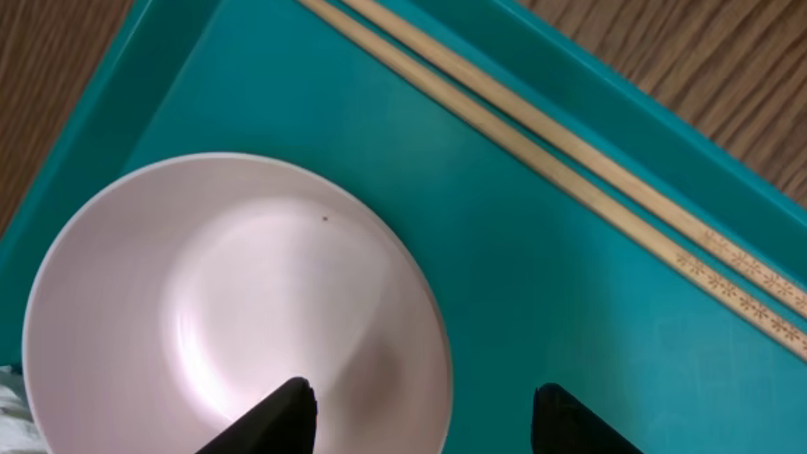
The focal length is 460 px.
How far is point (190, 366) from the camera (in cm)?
16.9
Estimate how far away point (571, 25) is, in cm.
15.3
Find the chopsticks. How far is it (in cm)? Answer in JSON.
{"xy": [578, 155], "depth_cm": 14.9}
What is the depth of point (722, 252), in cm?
15.0
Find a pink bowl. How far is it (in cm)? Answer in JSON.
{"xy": [229, 317], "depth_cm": 17.0}
